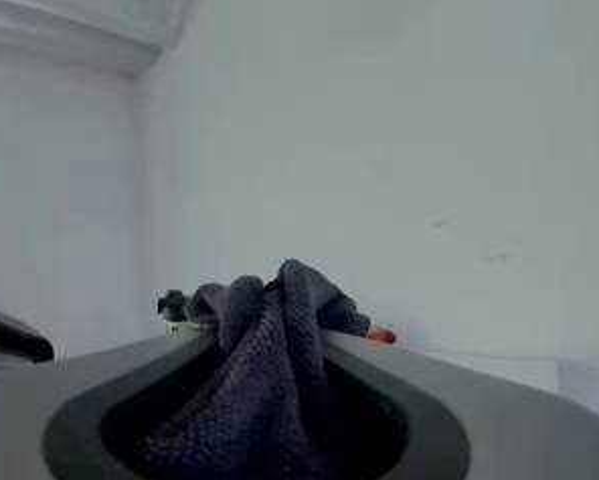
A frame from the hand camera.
[request] Depth check: is the point at (411, 71) in front of the point at (132, 191) from the camera's point of view? Yes or no?
[reply] yes
[request] At what distance from the camera does the point at (482, 343) appear? I need it in mm.
[reply] About 686 millimeters.
[request] Work out how far the point at (114, 193) is from the point at (472, 296). I need it in mm.
[reply] Best guess: 1706 millimeters.
[request] What is the distance between the camera and the point at (114, 193)? I need it in mm.
[reply] Looks like 1519 millimeters.
